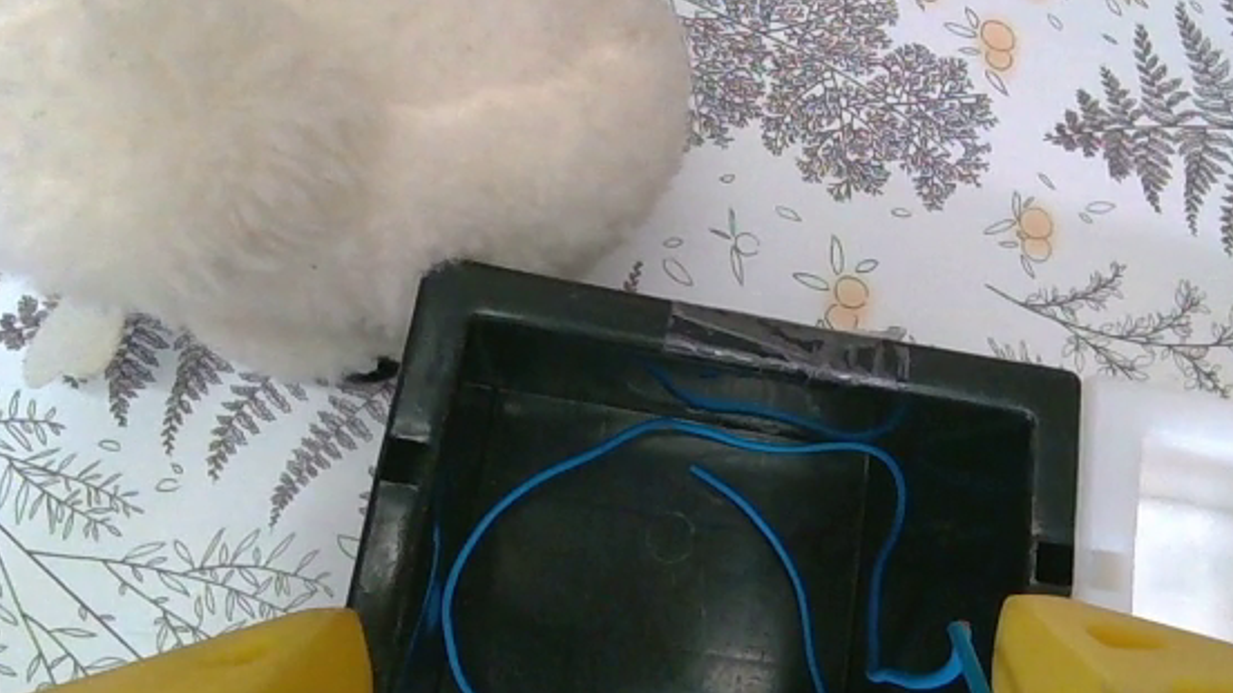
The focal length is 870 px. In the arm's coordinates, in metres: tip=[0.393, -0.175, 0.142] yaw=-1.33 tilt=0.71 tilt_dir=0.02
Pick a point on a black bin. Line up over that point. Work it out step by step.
Black bin: at (626, 615)
Going straight down, the gripper lands at: (587, 586)
Gap right in the image ≈ 0.009 m
Gap up in the image ≈ -0.006 m
Image right, in the arm's axes = (cos(yaw), sin(yaw)) = (cos(-1.33), sin(-1.33)) = (0.238, -0.971)
Image up, in the arm's axes = (-sin(yaw), cos(yaw)) = (0.971, 0.238)
Move = gap right * image right + gap up * image up = 0.009 * (0.238, -0.971) + (-0.006) * (0.971, 0.238) = (-0.004, -0.010) m
Goal = tip + move = (0.393, -0.175) + (-0.004, -0.010) = (0.389, -0.185) m
Length of the move = sqrt((-0.004)^2 + (-0.010)^2) = 0.011 m
Lined up before the move (within 0.02 m)? 0.011 < 0.02, so yes
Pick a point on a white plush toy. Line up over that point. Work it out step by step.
White plush toy: at (358, 52)
Going straight down, the gripper lands at: (587, 586)
Gap right in the image ≈ -0.043 m
Gap up in the image ≈ 0.083 m
Image right, in the arm's axes = (cos(yaw), sin(yaw)) = (cos(-1.33), sin(-1.33)) = (0.238, -0.971)
Image up, in the arm's axes = (-sin(yaw), cos(yaw)) = (0.971, 0.238)
Move = gap right * image right + gap up * image up = -0.043 * (0.238, -0.971) + 0.083 * (0.971, 0.238) = (0.070, 0.062) m
Goal = tip + move = (0.393, -0.175) + (0.070, 0.062) = (0.463, -0.113) m
Length of the move = sqrt(0.070^2 + 0.062^2) = 0.094 m
Lined up before the move (within 0.02 m)? 0.094 >= 0.02, so no
